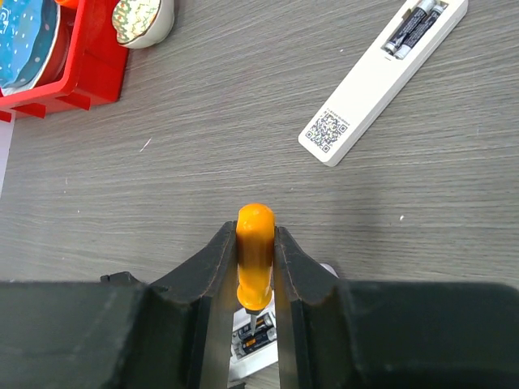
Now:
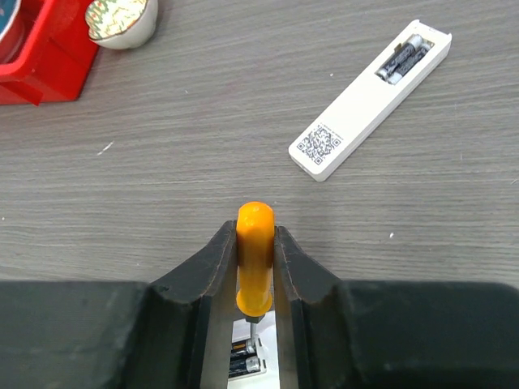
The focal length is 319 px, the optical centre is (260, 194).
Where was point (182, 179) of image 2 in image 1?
[210, 170]
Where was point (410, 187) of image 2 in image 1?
[422, 167]
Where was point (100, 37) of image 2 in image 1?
[127, 40]
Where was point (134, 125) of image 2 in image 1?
[166, 120]
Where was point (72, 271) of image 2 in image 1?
[133, 255]
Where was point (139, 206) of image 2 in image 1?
[178, 196]
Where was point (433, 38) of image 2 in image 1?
out of view
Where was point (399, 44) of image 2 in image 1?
[408, 10]
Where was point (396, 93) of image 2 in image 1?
[404, 68]
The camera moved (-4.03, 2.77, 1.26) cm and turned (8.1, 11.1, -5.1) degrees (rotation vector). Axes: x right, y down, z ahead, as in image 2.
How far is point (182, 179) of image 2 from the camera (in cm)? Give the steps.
Match in image 1: (210, 170)
Lens distortion: small
With the camera's turn undone = (210, 170) rotated by (-8.1, -11.1, 5.1) degrees = (144, 208)
Shift in x = 144 - 182 = -38 px
Pixels from centre = 144 - 260 = -116 px
Depth = (focal length × move right - pixels from centre × move ahead) / shift = (319 × (-4.03) - (-116) × 1.26) / (-38) = (-1285.57 - (-146.16)) / (-38) = -1139.41 / (-38) = 30.0 cm
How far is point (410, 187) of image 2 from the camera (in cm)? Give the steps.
Match in image 1: (422, 167)
Lens distortion: small
With the camera's turn undone = (422, 167) rotated by (-8.1, -11.1, 5.1) degrees = (350, 223)
Shift in x = 350 - 410 = -60 px
Pixels from centre = 350 - 260 = 90 px
Depth = (focal length × move right - pixels from centre × move ahead) / shift = (319 × (-4.03) - 90 × 1.26) / (-60) = (-1285.57 - 113.4) / (-60) = -1398.97 / (-60) = 23.3 cm
